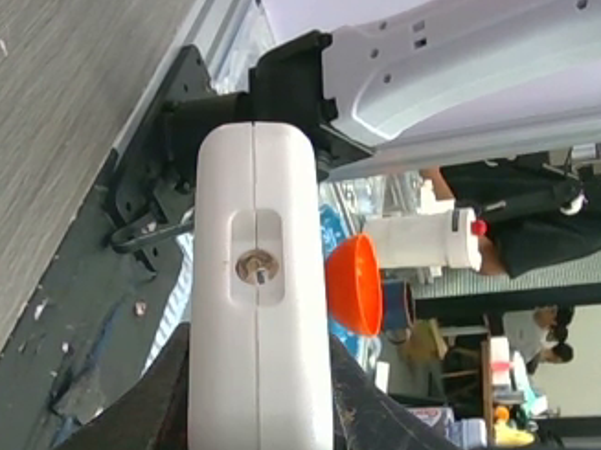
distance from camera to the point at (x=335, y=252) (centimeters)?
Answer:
76.7 cm
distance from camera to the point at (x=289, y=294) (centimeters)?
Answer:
8.7 cm
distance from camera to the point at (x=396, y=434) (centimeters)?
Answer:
9.0 cm
